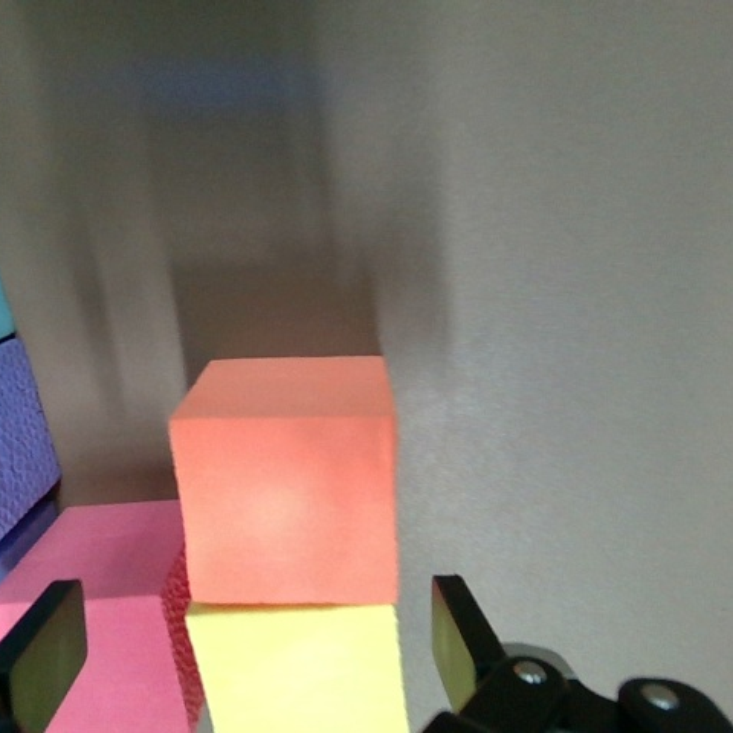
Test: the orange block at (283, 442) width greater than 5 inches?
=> No
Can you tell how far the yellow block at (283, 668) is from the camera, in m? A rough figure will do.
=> 0.18 metres
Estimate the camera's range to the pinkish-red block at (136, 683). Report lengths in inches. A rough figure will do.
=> 7 inches
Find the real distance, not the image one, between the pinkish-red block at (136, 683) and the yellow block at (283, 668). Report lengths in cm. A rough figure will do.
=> 5 centimetres
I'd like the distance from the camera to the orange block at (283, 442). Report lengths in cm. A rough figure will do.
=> 16 centimetres
